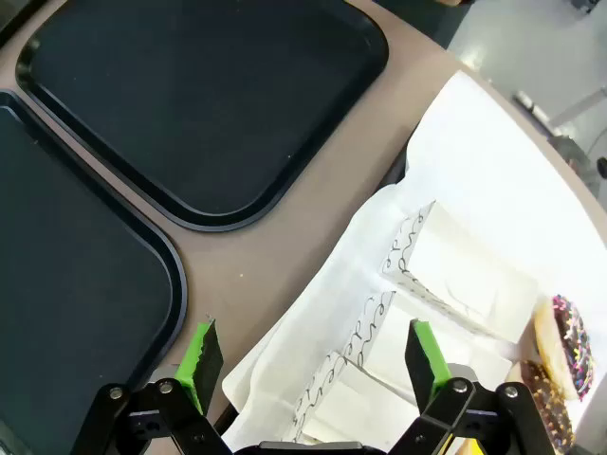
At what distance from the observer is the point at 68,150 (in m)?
0.246

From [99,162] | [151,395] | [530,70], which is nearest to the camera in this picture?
[151,395]

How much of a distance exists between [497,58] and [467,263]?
144.1cm

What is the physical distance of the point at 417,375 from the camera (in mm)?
113

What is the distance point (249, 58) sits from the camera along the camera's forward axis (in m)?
0.284

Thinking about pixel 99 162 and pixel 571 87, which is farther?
pixel 571 87

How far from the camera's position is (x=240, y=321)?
0.244m

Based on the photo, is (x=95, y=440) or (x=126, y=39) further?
(x=126, y=39)

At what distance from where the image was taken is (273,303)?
250 mm

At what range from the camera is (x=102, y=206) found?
0.244 m

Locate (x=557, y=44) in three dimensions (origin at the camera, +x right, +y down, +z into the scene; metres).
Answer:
(1.394, -1.049, 1.300)

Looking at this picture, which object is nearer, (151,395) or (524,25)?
(151,395)

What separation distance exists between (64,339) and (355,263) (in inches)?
9.29

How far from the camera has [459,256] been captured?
223mm

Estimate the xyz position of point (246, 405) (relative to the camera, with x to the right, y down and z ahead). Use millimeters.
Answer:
(-36, 107, 195)

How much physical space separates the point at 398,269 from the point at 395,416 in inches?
3.79

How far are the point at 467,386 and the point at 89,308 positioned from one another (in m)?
0.259

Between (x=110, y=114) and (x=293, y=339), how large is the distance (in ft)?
0.797

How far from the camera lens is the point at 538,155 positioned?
0.900 ft

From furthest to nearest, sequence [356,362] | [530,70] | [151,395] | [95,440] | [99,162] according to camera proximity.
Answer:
[530,70], [99,162], [356,362], [151,395], [95,440]

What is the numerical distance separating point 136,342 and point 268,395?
0.367ft

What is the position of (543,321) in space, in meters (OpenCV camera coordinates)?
(0.191, 0.070, 0.221)

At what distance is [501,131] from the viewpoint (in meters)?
0.274
